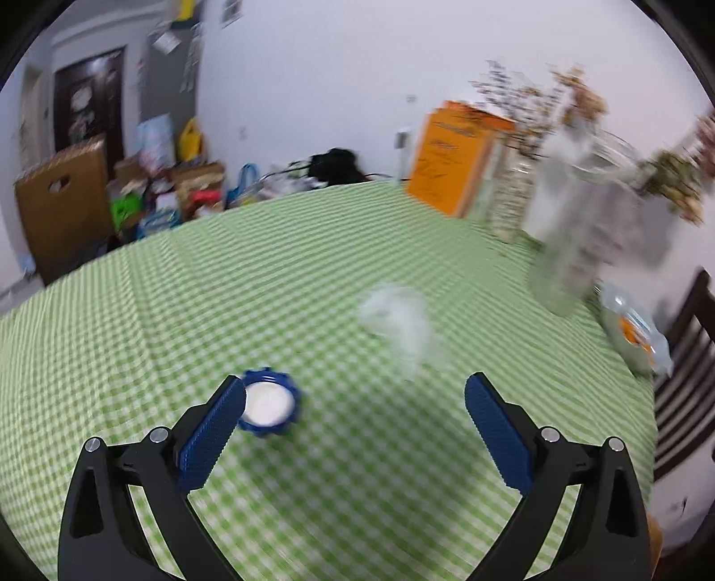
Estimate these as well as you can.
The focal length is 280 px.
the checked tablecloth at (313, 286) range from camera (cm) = 30.6
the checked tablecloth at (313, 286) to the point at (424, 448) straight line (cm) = 20.3
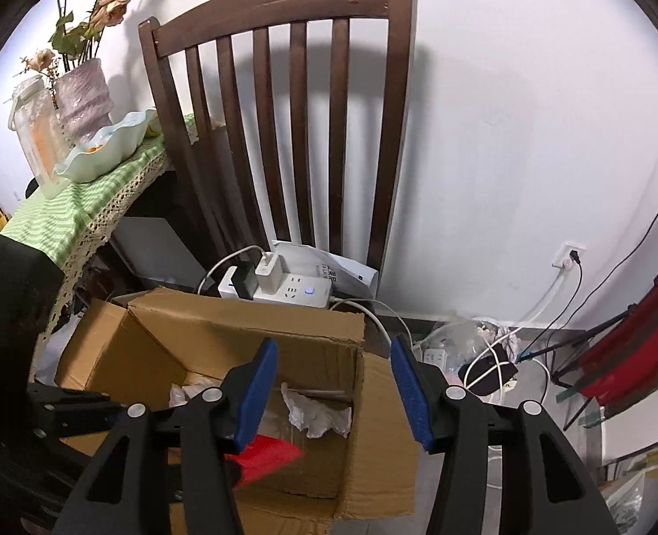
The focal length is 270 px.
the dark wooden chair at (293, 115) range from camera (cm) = 31.7
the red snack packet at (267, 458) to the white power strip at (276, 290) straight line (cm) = 34.3
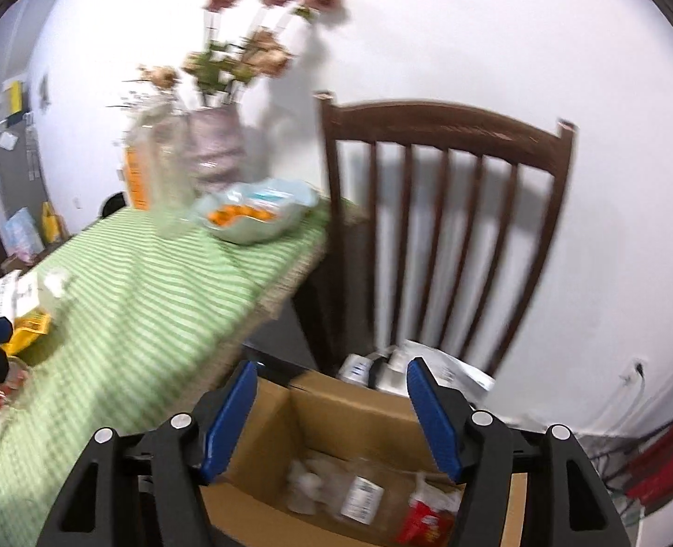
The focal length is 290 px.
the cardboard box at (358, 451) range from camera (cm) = 37.2
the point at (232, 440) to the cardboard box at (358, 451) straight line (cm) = 37.1
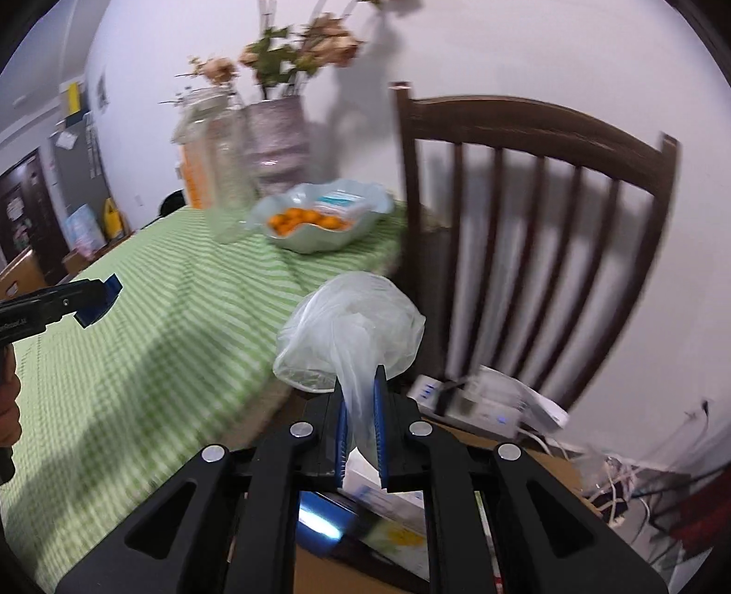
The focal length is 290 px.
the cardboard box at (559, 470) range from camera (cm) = 23.6
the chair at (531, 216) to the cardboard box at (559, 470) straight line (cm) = 32.4
